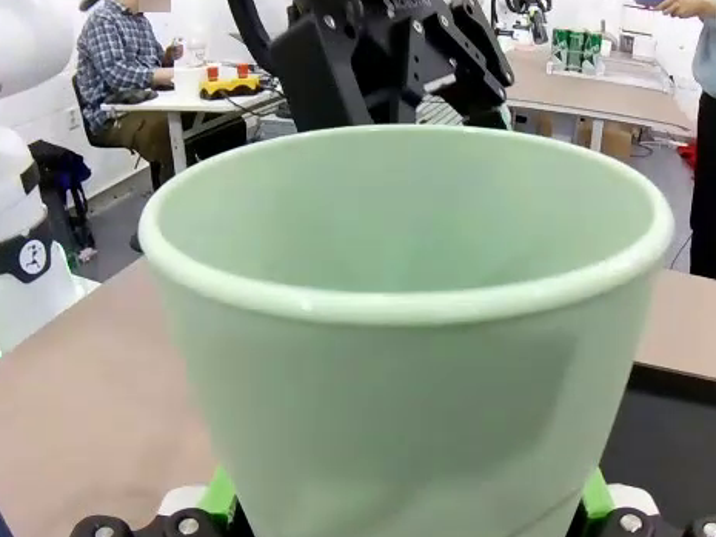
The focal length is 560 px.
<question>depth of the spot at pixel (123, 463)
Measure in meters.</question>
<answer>0.284</answer>
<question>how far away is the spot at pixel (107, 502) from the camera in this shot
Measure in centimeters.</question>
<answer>26.0</answer>
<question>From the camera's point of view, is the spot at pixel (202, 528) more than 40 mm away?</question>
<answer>yes</answer>
